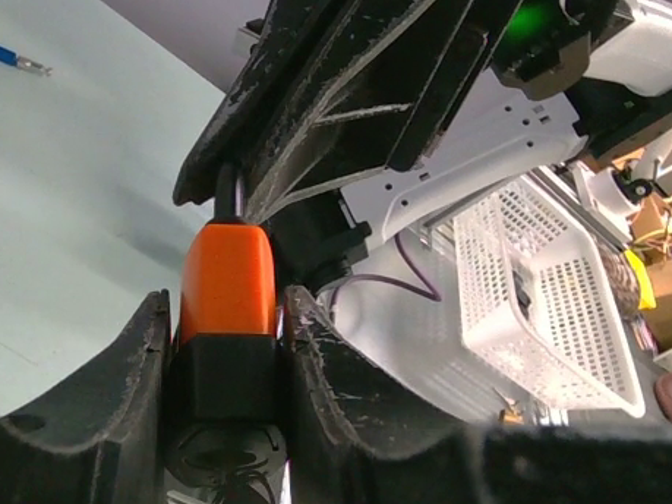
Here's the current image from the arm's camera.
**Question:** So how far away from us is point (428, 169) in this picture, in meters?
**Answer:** 0.525m

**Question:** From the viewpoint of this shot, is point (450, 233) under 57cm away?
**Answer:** Nope

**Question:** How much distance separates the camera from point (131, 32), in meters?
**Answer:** 0.689m

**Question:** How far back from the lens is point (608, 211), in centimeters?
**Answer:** 141.8cm

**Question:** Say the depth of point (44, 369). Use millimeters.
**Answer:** 440mm

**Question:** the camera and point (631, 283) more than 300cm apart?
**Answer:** Nope

